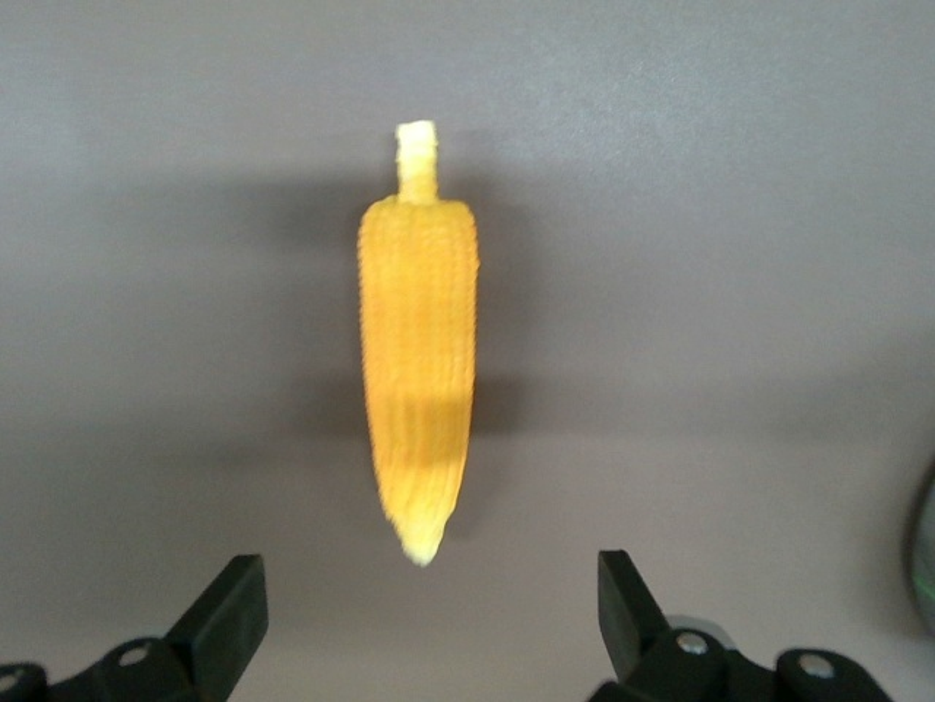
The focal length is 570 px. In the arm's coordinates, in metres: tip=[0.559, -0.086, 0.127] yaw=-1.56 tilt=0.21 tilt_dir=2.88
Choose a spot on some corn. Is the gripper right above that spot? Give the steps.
Corn: at (417, 242)
Where the gripper would land: (455, 431)
Gap right in the image ≈ -0.013 m
Gap up in the image ≈ 0.081 m
Image right, in the arm's axes = (cos(yaw), sin(yaw)) = (cos(-1.56), sin(-1.56)) = (0.011, -1.000)
Image up, in the arm's axes = (-sin(yaw), cos(yaw)) = (1.000, 0.011)
Move = gap right × image right + gap up × image up = -0.013 × (0.011, -1.000) + 0.081 × (1.000, 0.011) = (0.081, 0.014) m
New position = tip + move = (0.559, -0.086) + (0.081, 0.014) = (0.640, -0.072) m
Distance to move = √(0.081² + 0.014²) = 0.082 m
Lined up (within 0.02 m)? 0.082 ≥ 0.02, so no
